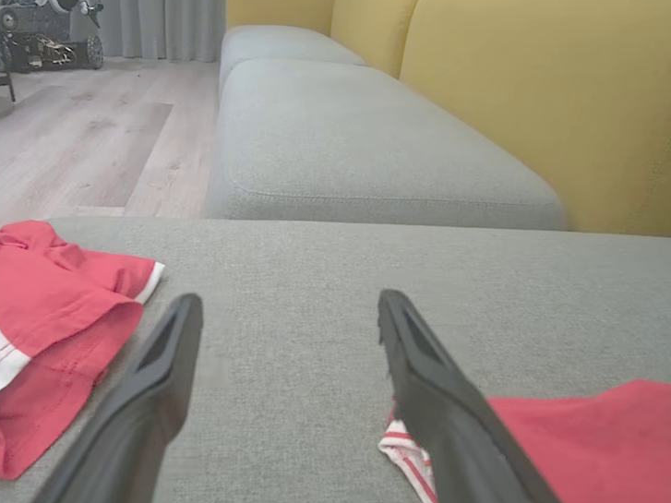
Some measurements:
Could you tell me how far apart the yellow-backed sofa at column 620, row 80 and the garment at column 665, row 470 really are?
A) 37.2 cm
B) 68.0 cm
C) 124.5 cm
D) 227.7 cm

B

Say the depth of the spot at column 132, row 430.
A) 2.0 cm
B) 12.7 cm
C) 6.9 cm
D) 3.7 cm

C

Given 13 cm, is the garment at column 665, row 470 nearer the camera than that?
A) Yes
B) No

B

